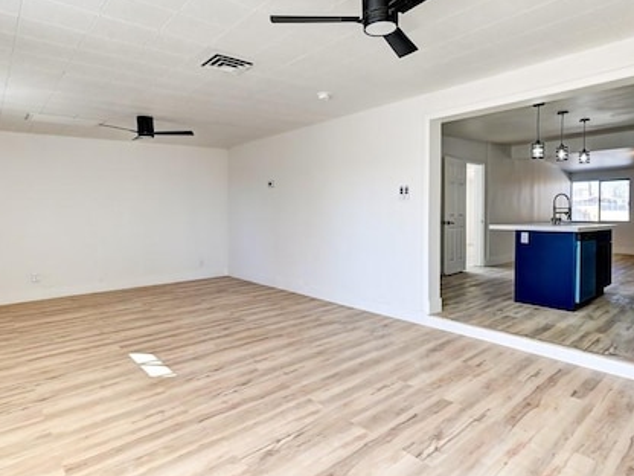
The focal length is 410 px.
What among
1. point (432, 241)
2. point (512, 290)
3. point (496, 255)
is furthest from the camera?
point (496, 255)

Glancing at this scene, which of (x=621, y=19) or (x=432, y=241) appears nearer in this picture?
(x=621, y=19)

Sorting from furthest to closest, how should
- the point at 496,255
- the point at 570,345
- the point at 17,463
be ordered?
the point at 496,255, the point at 570,345, the point at 17,463

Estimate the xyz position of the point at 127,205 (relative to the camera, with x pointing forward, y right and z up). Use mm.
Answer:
(7346, -3289, 593)

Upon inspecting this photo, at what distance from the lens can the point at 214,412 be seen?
9.01ft

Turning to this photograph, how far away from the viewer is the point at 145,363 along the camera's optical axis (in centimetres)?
366

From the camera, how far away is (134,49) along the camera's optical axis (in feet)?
10.5

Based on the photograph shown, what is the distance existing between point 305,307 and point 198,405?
2.80 metres

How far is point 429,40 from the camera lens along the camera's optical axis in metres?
2.95

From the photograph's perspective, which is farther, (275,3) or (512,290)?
(512,290)

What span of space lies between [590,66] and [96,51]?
3932 mm

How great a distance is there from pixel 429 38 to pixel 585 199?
11.4 m

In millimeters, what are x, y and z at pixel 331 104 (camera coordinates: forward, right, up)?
(4826, 188, 1608)

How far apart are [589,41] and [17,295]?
7.79m

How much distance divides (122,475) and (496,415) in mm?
2127

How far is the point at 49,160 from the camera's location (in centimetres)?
663

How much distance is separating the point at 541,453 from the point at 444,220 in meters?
5.69

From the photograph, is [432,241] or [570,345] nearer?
[570,345]

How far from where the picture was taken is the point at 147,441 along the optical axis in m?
2.44

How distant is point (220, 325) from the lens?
15.8ft

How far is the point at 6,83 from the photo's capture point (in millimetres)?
4041

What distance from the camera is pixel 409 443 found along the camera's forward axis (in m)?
2.31

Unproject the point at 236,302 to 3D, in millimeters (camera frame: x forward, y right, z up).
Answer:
(5975, -1121, -912)
